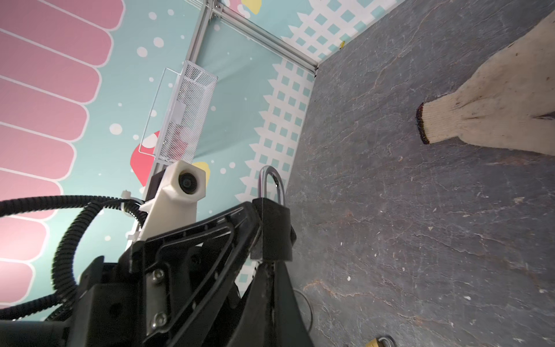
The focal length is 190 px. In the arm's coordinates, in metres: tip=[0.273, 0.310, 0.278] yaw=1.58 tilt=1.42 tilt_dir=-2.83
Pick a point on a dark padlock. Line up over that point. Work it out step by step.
Dark padlock: pixel (272, 248)
Where the gripper would land: (270, 277)
Gap right in the image ~ 0.009 m
Gap up in the image ~ 0.009 m
Image right, in the arm's axes = (cos(yaw), sin(yaw)) = (cos(1.58), sin(1.58)) = (-0.009, 1.000)
Image up, in the arm's axes = (-sin(yaw), cos(yaw)) = (-1.000, -0.009)
Move = gap right * image right + gap up * image up = 0.009 * (-0.009, 1.000) + 0.009 * (-1.000, -0.009) = (-0.009, 0.009) m
Target = tip + move = (0.273, 0.310) + (-0.009, 0.009) = (0.264, 0.319) m
Distance to move = sqrt((-0.009)**2 + 0.009**2) = 0.013 m
Lined up before moving (within 0.02 m)? 0.013 < 0.02, so yes
